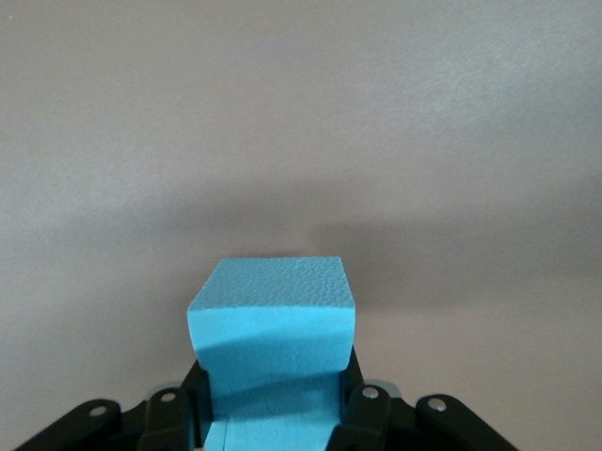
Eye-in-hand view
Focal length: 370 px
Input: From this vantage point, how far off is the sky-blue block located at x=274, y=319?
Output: 0.120 m
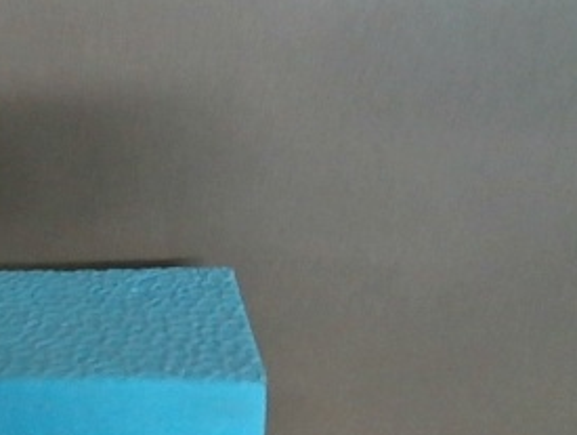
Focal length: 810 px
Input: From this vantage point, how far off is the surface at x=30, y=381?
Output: 0.116 m
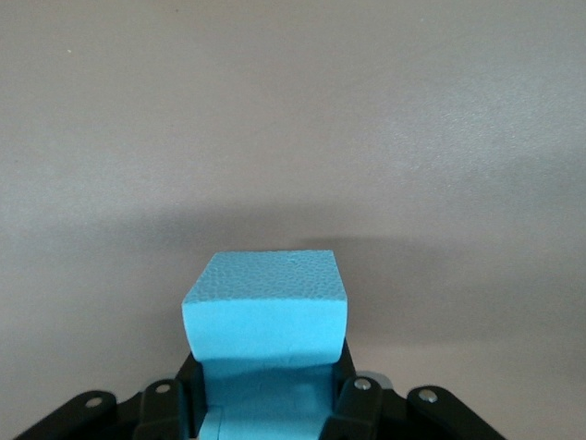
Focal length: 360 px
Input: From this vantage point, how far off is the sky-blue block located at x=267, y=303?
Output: 0.120 m
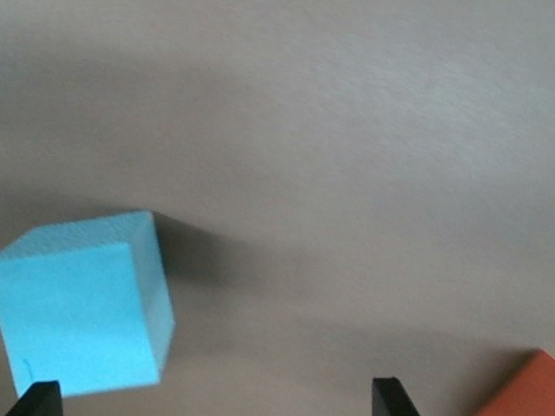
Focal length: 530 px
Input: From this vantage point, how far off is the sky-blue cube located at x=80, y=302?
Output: 0.198 m
